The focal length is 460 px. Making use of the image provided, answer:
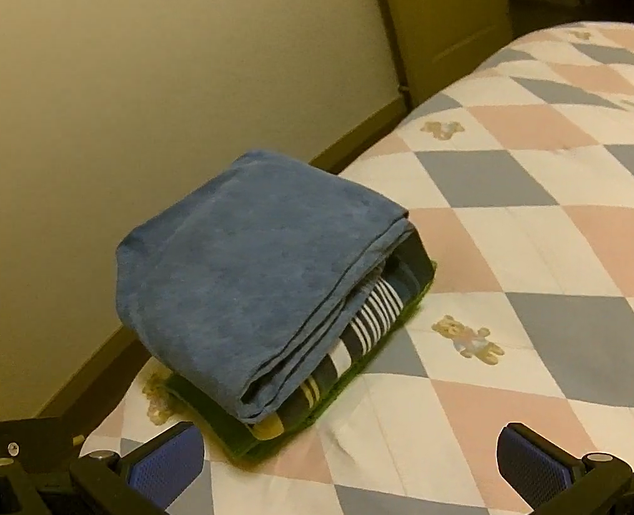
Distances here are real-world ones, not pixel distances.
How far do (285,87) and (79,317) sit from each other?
99.0cm

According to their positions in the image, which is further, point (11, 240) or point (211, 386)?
point (11, 240)

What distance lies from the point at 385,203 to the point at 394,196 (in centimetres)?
20.6

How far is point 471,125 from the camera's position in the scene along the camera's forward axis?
2.241 ft

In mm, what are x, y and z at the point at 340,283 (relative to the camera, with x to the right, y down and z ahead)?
(20, 22, 392)

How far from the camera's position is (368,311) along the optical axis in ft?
1.410

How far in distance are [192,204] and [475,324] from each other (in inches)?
13.32

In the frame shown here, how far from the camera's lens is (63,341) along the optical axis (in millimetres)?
1288

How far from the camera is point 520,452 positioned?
0.106m

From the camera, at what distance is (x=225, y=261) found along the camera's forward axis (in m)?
0.446

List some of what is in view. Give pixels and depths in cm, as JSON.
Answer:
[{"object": "blue garment", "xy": [252, 268], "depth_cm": 43.1}]

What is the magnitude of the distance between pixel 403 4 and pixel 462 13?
1.263ft

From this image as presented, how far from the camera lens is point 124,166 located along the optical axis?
49.32 inches

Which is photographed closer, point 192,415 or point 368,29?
point 192,415

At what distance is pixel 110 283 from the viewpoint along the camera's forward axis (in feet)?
4.429

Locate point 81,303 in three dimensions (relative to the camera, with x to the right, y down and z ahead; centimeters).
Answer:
(-72.4, 11.6, 129.7)

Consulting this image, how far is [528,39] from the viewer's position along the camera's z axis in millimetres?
909

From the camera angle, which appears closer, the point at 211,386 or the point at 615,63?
the point at 211,386
